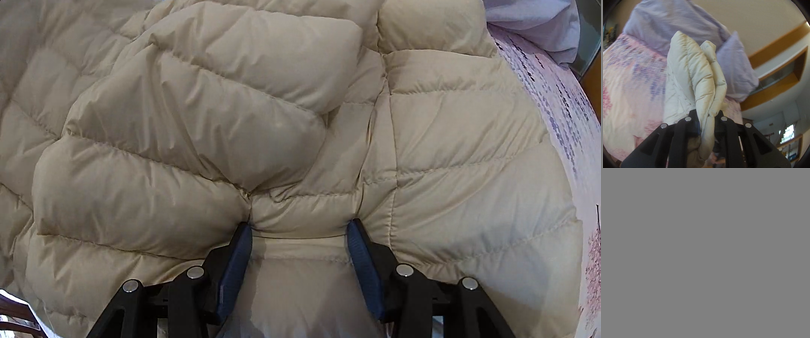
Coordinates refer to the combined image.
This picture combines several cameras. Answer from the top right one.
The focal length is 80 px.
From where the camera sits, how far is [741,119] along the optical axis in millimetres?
721

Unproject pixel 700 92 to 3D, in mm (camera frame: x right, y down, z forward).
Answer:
(-6, 9, 88)

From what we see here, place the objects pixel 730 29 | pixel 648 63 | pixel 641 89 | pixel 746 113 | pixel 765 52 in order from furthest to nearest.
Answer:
pixel 746 113
pixel 765 52
pixel 730 29
pixel 648 63
pixel 641 89

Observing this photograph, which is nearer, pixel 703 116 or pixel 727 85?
pixel 703 116

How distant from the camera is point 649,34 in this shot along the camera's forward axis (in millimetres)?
251

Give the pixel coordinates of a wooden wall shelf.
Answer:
(778,44)

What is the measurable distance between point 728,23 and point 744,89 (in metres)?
0.53

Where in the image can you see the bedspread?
[628, 84]

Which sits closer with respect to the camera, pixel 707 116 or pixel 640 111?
pixel 707 116

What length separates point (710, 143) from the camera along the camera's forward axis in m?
0.06

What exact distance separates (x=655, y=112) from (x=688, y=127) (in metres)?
0.24

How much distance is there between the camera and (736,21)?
0.34 m

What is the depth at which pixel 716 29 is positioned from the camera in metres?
0.33

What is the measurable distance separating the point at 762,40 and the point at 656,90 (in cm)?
71.7

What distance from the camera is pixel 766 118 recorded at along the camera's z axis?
3068 mm

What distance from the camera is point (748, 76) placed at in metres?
0.54

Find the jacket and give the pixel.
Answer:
(691, 72)

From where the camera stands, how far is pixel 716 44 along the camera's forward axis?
40.1 centimetres

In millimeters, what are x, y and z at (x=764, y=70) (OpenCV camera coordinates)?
(628, -151, 670)

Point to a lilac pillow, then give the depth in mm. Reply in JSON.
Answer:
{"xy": [734, 67], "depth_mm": 476}

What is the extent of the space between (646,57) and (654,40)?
92 mm
